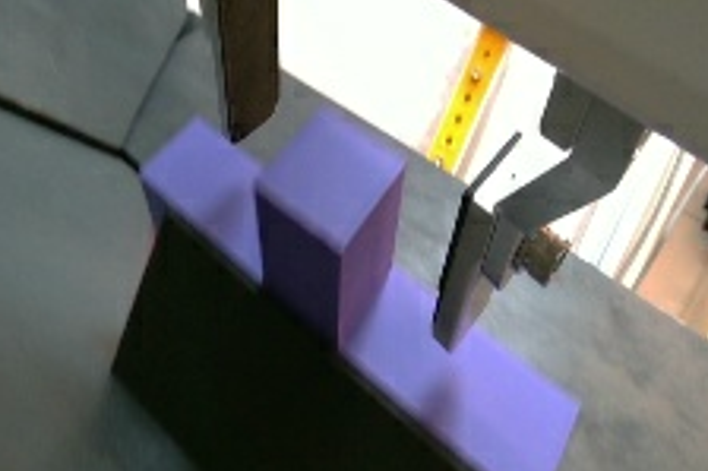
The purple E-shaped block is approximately 1.7 inches in width.
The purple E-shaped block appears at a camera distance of 5.0 inches.
